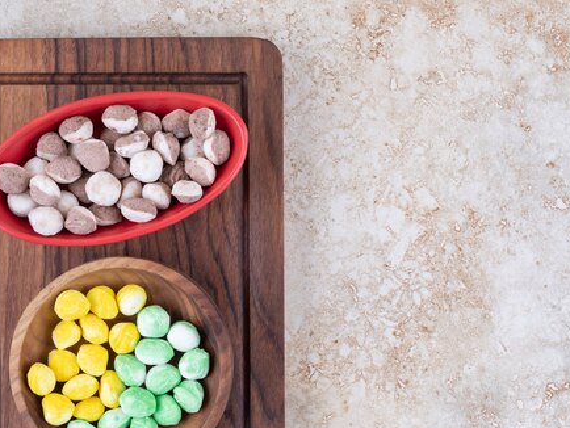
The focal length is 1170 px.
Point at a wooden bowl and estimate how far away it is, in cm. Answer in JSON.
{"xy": [177, 307], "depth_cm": 76.4}
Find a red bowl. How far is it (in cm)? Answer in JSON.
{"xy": [93, 112], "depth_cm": 74.7}
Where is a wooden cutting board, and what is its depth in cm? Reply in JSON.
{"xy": [184, 247], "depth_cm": 77.2}
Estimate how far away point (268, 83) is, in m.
0.774
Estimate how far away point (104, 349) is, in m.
0.762
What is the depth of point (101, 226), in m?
0.742
